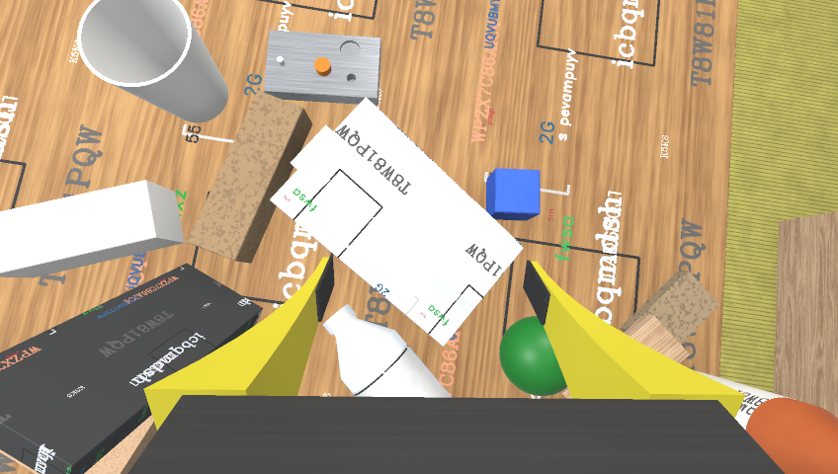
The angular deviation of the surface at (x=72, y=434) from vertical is 28°.
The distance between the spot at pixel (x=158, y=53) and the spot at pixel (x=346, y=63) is 7 in.
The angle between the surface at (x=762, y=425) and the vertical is 0°.
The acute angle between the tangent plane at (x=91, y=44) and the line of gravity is 7°.
